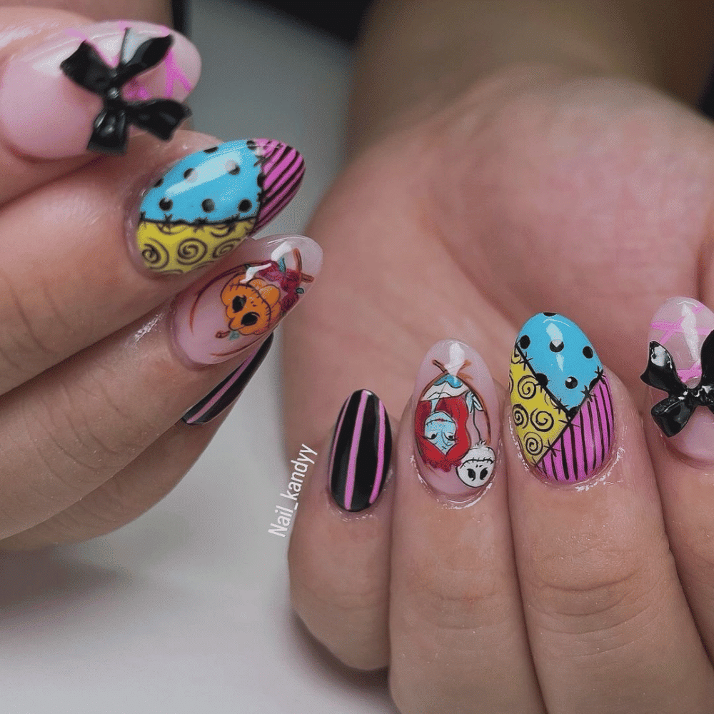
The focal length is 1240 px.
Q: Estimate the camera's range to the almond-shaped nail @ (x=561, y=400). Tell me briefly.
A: Close to 0.140 metres.
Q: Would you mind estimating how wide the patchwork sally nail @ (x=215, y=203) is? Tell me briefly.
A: Maybe 0.011 metres.
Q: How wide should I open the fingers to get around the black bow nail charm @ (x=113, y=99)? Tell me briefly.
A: 0.013 metres, roughly.
